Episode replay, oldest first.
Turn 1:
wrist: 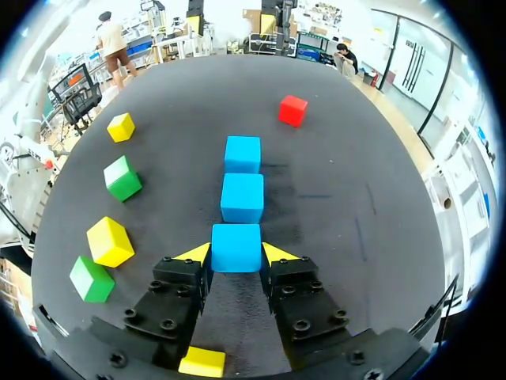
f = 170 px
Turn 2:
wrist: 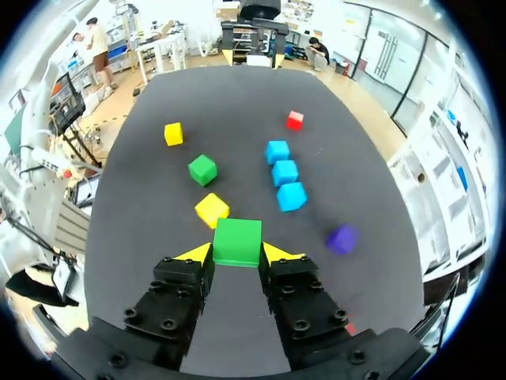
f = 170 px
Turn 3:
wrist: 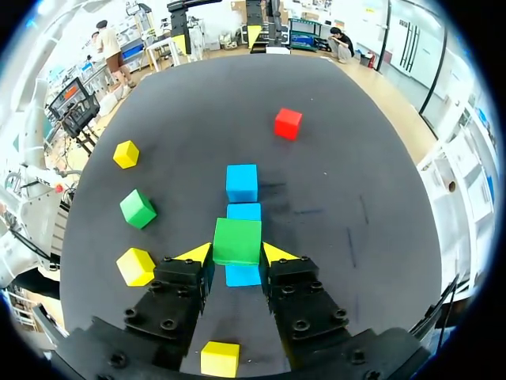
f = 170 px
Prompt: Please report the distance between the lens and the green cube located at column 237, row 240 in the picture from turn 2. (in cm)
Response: approx. 10.0 cm

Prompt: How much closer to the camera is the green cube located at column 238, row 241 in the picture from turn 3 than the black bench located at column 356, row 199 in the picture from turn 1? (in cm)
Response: 5.0 cm

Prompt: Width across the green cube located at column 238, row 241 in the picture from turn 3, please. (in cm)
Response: approx. 3.0 cm

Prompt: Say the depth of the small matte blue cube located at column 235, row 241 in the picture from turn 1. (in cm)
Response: approx. 9.5 cm

